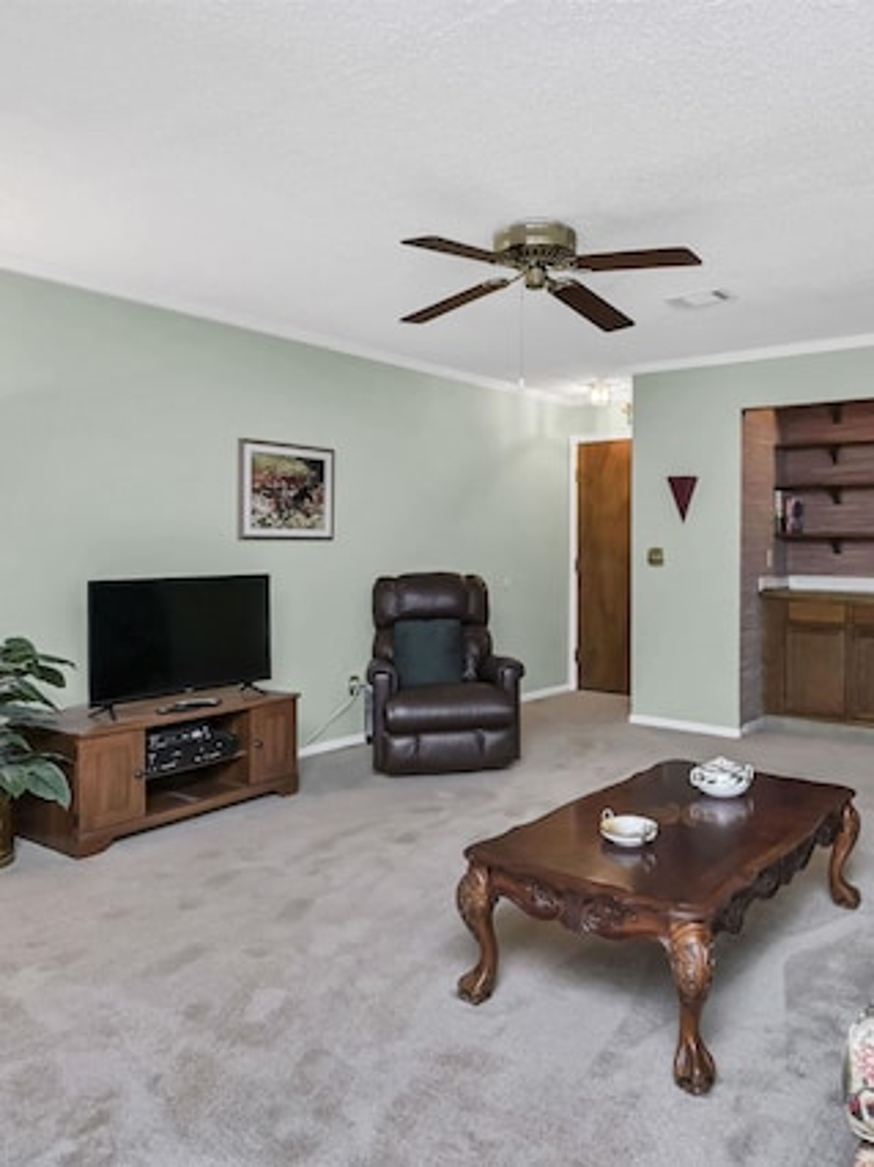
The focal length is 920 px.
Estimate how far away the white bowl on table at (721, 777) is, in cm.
296.9
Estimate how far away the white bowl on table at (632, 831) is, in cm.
250.6
